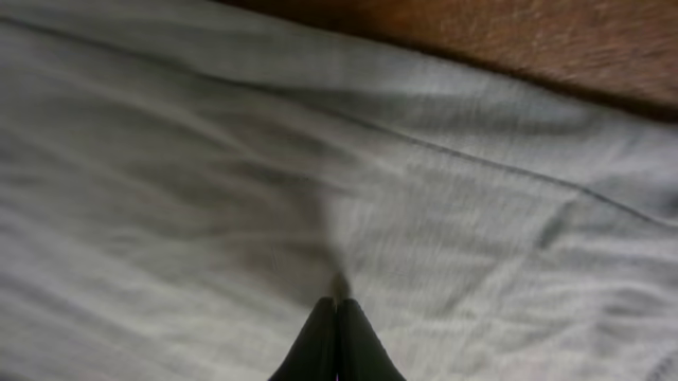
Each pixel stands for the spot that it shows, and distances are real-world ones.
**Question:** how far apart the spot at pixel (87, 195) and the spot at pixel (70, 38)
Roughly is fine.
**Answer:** Close to 4 centimeters.

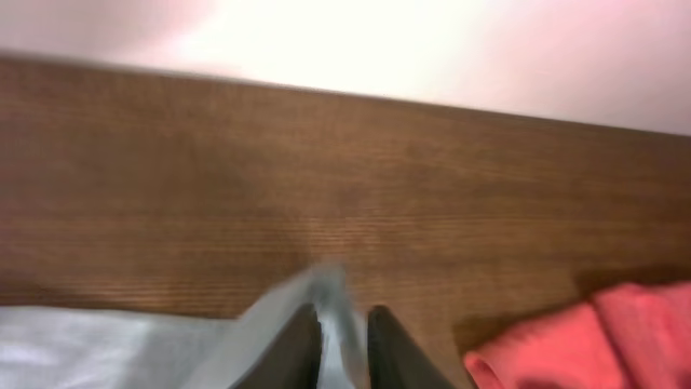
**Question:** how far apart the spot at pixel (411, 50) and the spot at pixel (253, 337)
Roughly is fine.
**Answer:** Close to 16 centimeters.

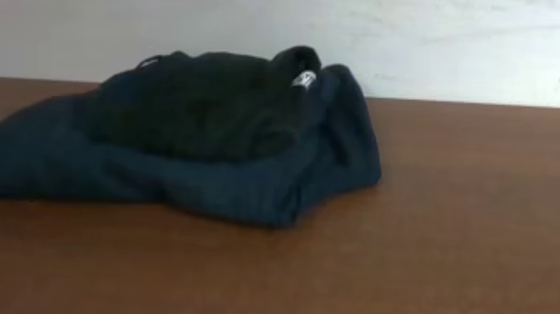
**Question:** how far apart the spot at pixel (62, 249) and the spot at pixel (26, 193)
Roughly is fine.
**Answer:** Close to 8 centimeters.

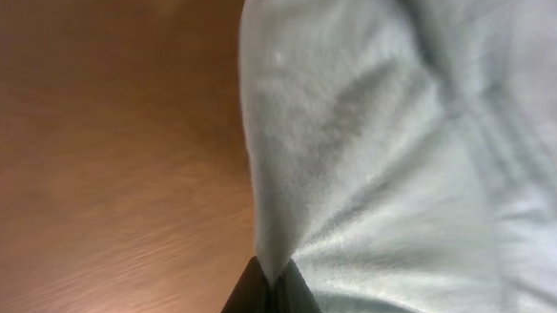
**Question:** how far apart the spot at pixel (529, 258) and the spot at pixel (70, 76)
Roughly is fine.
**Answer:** Close to 27 centimeters.

